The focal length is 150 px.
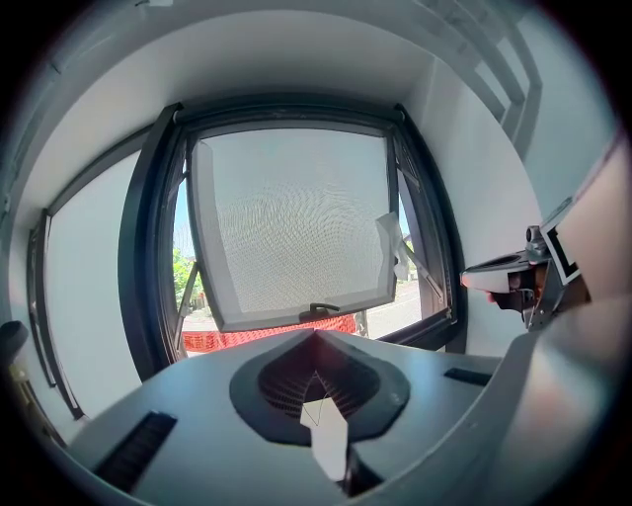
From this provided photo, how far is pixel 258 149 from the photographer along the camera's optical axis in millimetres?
457

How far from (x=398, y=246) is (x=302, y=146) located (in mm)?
534

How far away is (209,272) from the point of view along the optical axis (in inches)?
19.34

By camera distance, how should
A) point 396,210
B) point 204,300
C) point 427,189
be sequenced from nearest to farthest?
point 427,189 → point 204,300 → point 396,210

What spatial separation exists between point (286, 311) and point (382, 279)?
0.455 m

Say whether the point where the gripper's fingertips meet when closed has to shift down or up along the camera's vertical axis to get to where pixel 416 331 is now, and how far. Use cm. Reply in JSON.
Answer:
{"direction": "down", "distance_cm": 16.9}

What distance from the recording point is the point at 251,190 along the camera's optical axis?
48.0cm

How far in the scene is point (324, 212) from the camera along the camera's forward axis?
54.9 cm

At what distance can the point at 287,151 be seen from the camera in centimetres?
48.1

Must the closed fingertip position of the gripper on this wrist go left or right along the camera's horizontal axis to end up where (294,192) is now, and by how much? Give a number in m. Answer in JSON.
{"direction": "left", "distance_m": 0.086}

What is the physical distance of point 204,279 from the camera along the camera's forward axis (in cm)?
47.6

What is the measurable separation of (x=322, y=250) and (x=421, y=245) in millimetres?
399

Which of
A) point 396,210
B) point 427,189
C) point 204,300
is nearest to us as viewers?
point 427,189

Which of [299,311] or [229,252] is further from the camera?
[299,311]

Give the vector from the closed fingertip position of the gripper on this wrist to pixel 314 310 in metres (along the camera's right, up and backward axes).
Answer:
(-0.015, -0.190, -0.480)

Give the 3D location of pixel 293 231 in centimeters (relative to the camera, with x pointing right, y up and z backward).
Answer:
(-8.2, 7.4, -53.8)

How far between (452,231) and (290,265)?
576mm

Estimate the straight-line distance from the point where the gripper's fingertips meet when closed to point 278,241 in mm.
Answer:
457

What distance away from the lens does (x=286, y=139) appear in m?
0.471

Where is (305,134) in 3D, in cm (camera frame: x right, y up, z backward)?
(-4.0, 44.7, -48.1)

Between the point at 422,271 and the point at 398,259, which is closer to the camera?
the point at 422,271

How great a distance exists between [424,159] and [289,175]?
0.495 metres

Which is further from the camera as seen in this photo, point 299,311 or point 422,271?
point 299,311

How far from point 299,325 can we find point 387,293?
0.437 m

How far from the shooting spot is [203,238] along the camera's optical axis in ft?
1.536

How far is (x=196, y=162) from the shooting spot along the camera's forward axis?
0.401 m

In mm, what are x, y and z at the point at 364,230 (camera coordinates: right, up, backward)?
(201, 88, -595)
